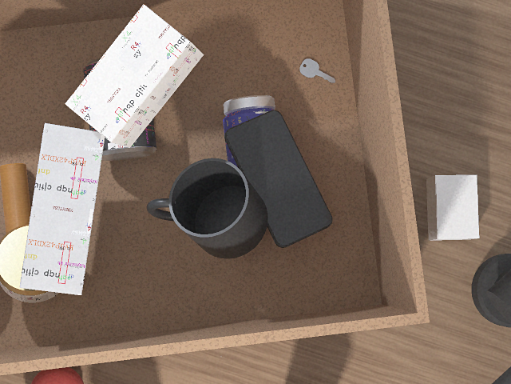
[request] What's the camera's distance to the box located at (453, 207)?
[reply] ~108.0 centimeters
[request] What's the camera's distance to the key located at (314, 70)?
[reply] ~113.4 centimeters
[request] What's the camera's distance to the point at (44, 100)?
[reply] ~112.7 centimeters
